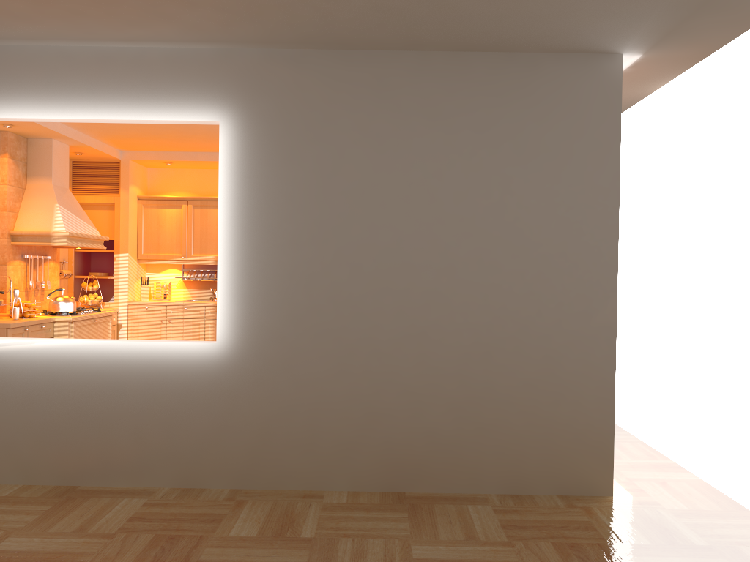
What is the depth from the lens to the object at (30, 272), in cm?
635.6
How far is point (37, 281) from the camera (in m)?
6.508
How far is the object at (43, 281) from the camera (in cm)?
661.1
